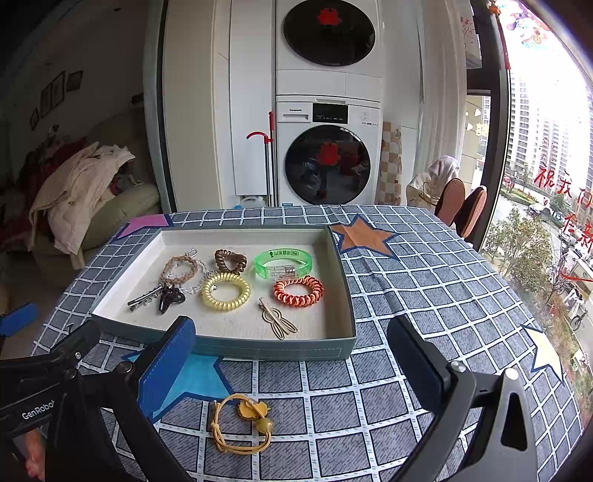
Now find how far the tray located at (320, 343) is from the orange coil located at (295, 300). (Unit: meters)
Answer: Approximately 0.073 m.
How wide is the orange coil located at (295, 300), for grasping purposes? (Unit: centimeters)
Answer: About 5.5 cm.
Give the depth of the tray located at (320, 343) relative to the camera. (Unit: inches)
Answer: Close to 7.0 in.
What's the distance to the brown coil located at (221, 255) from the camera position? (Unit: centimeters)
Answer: It's roughly 30.5 cm from the lens.
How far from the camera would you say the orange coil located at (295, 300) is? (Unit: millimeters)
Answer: The orange coil located at (295, 300) sits about 245 mm away.
